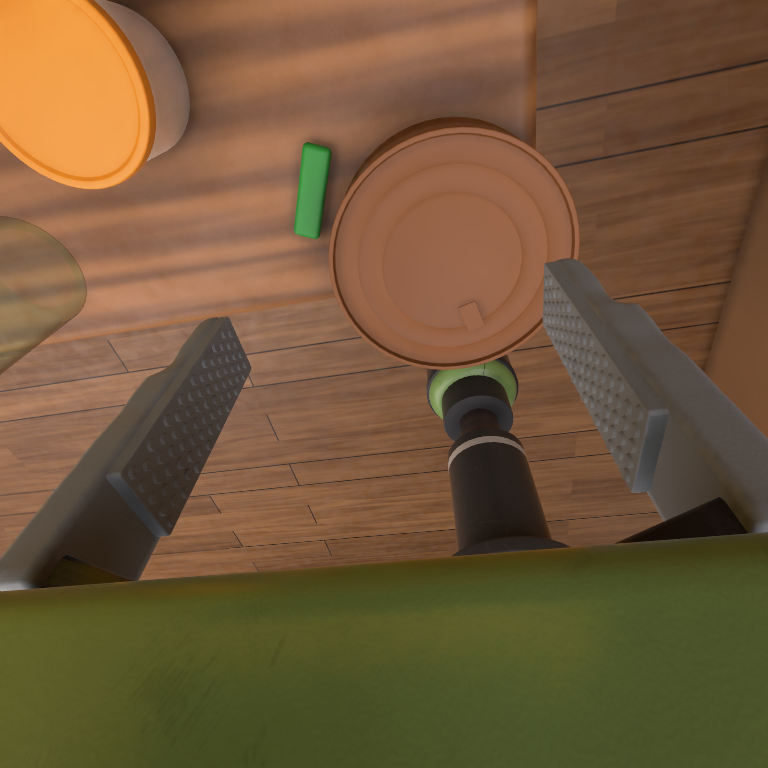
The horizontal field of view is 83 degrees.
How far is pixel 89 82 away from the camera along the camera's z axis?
24.5 cm

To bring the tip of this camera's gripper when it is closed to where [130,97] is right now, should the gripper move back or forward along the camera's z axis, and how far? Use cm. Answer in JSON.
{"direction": "forward", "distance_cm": 10.4}

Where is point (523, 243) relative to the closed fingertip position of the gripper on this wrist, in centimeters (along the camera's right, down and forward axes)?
(10.0, -7.9, 16.7)

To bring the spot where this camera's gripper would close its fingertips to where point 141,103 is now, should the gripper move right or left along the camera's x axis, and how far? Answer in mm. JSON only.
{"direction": "left", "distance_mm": 139}

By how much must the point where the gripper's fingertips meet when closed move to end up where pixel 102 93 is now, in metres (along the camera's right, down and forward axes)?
(-0.160, -0.144, 0.103)

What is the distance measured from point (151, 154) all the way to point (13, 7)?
8.6 cm

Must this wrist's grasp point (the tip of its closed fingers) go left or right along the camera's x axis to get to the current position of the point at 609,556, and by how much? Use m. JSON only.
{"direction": "right", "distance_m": 0.023}

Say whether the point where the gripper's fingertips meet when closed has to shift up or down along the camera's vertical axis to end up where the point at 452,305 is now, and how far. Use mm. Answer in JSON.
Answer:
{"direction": "up", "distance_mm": 40}

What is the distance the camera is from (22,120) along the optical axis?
10.13 inches

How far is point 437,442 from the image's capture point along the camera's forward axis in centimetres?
163.7

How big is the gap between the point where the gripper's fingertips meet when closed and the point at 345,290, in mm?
203

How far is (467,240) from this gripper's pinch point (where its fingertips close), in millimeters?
195

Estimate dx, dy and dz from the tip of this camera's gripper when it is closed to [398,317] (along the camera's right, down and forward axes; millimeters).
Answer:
(12, -32, 206)

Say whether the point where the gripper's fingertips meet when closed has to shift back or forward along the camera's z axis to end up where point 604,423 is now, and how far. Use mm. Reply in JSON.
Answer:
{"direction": "back", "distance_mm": 49}

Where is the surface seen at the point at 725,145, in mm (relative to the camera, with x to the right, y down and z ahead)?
(807, -563, 1028)

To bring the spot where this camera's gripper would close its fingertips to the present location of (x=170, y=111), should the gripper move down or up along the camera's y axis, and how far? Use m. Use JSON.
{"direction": "up", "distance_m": 0.158}

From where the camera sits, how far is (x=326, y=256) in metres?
0.380

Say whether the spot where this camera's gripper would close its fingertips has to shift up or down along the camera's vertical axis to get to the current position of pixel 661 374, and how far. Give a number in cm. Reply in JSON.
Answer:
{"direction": "down", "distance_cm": 2.0}

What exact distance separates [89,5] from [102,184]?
0.294ft

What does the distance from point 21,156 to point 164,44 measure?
117 mm
